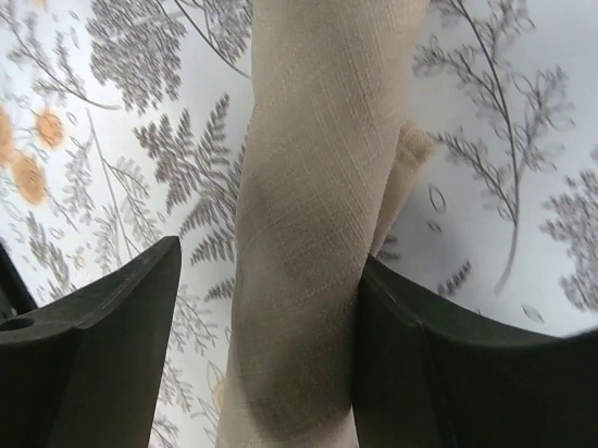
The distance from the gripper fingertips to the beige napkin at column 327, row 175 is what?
5.2 cm
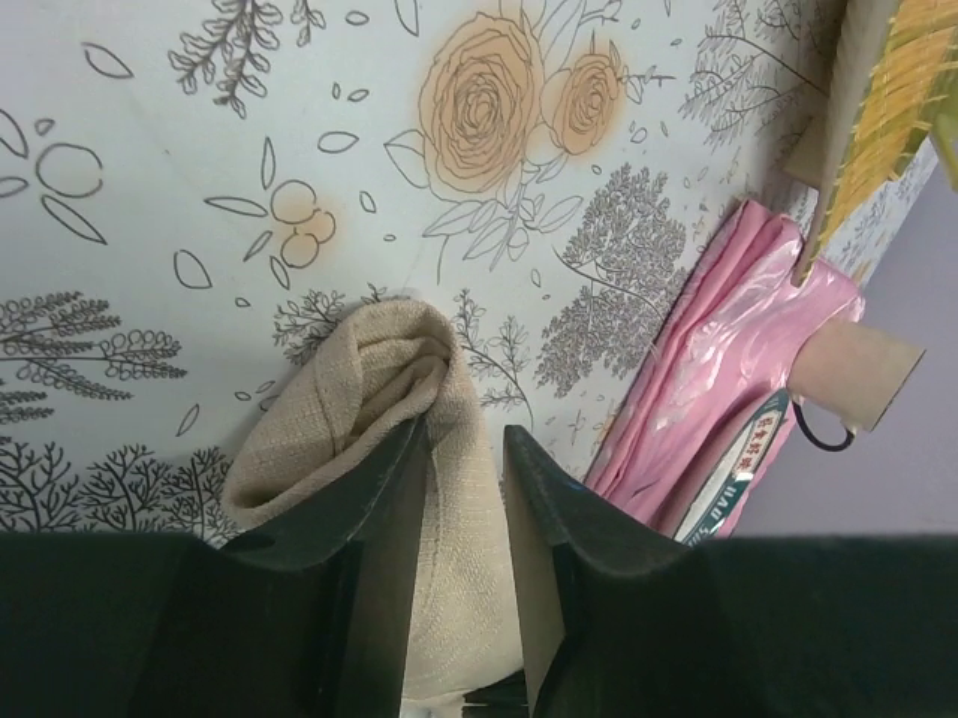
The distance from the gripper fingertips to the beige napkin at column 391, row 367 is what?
2.5 cm
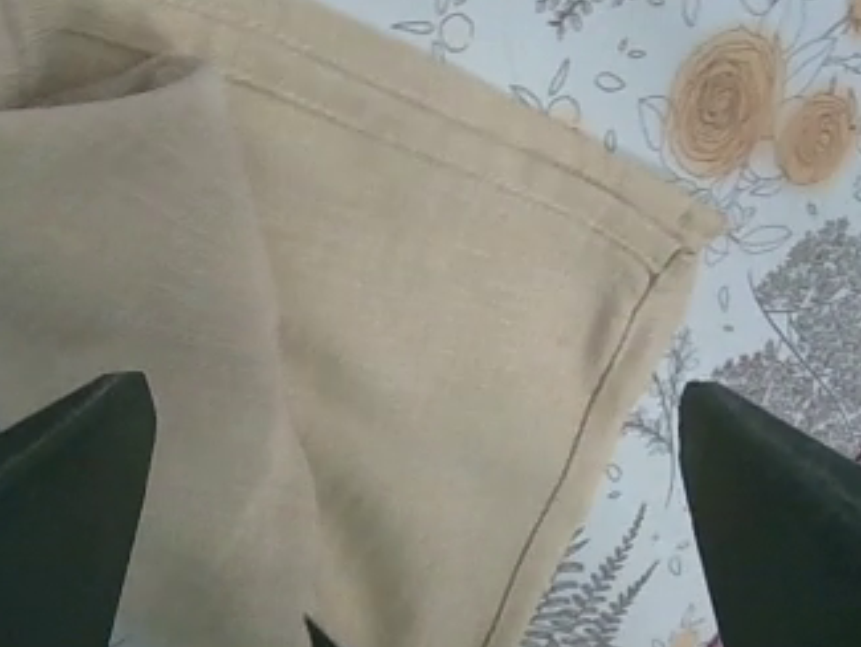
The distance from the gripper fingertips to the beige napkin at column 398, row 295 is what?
8.8 cm
